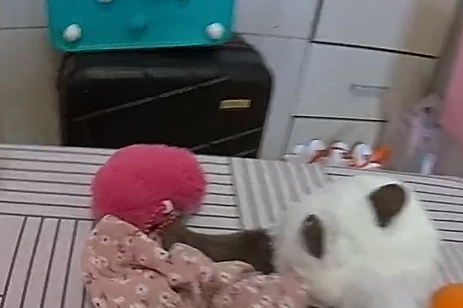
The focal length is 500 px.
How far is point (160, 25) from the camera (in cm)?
74.7
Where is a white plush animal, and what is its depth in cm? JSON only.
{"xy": [361, 261], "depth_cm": 21.3}
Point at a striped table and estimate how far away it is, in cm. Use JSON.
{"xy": [33, 268], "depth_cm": 24.7}
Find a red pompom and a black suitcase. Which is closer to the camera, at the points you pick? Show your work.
Red pompom: at (150, 188), depth ≈ 26.1 cm
Black suitcase: at (167, 101), depth ≈ 78.0 cm
Compare the depths: 26.1 < 78.0
Closer: red pompom
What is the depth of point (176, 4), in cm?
72.7
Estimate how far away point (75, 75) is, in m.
0.732
